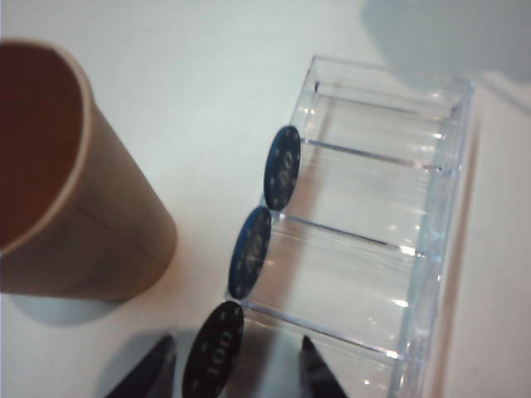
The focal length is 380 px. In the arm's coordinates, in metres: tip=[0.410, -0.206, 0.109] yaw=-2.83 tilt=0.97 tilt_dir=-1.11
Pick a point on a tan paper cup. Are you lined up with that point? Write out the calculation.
Tan paper cup: at (91, 249)
Where the gripper would land if it went straight down: (281, 364)
Error right in the image ~ -0.045 m
Error up in the image ~ 0.027 m
Image right, in the arm's axes = (cos(yaw), sin(yaw)) = (cos(-2.83), sin(-2.83)) = (-0.952, -0.307)
Image up, in the arm's axes = (-sin(yaw), cos(yaw)) = (0.307, -0.952)
Move = error right * image right + error up * image up = -0.045 * (-0.952, -0.307) + 0.027 * (0.307, -0.952) = (0.051, -0.012) m
Target = tip + move = (0.410, -0.206) + (0.051, -0.012) = (0.461, -0.218) m
Length of the move = sqrt(0.051**2 + (-0.012)**2) = 0.052 m
Lined up (within 0.02 m)? 0.052 >= 0.02, so no
